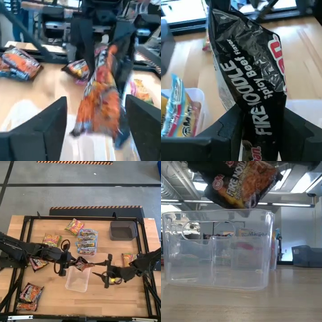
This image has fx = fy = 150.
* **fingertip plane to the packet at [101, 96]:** 2.9 cm.
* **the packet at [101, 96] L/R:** Right.
